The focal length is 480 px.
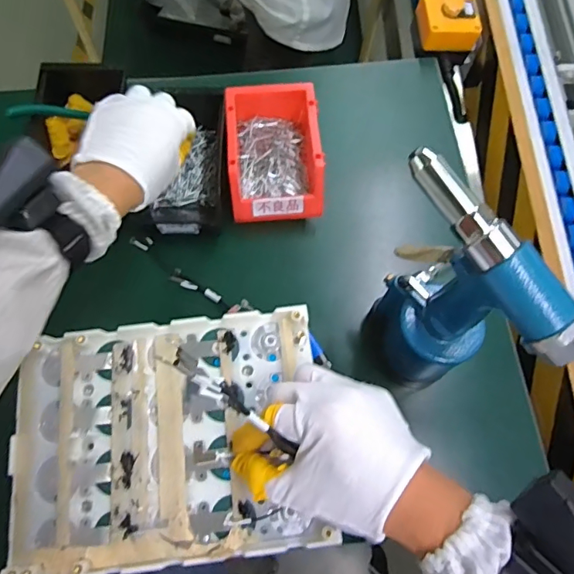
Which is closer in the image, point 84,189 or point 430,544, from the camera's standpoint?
point 430,544

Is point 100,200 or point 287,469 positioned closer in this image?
point 287,469

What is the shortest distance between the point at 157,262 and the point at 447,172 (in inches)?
14.79

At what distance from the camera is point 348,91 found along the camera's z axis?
2.422 ft

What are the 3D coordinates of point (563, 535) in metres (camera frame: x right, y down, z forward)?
(0.153, 0.138, 0.271)

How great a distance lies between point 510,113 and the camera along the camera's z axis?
0.656m

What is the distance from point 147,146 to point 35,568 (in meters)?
0.334

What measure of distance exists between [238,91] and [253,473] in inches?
17.67

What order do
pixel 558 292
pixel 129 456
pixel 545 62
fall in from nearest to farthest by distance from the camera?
pixel 558 292
pixel 129 456
pixel 545 62

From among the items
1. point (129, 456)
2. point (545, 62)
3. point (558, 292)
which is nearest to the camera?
point (558, 292)

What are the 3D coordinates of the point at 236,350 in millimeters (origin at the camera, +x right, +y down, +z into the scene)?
(-41, 52, 392)

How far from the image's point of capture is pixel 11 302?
1.007ft

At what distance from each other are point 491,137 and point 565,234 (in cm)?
18.0

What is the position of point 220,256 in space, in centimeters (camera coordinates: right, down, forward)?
(-8.4, -3.8, 60.5)

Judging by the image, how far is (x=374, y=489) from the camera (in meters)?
0.295

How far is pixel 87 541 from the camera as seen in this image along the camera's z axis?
34.1 cm

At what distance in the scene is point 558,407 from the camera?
540mm

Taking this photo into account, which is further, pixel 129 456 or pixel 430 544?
pixel 129 456

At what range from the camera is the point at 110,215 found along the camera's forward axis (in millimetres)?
380

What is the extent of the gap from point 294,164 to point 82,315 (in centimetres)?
32.8

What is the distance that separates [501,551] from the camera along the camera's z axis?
10.93 inches

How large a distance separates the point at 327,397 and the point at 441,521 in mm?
99

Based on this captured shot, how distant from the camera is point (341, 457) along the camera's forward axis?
29.7 cm
